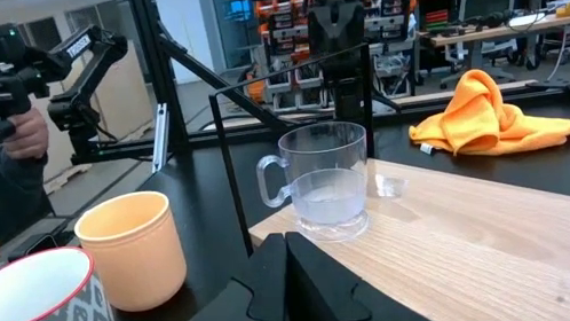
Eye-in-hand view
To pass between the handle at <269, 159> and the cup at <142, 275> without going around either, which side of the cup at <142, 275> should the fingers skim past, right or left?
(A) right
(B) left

A

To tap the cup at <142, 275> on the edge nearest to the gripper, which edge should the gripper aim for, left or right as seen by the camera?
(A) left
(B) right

B

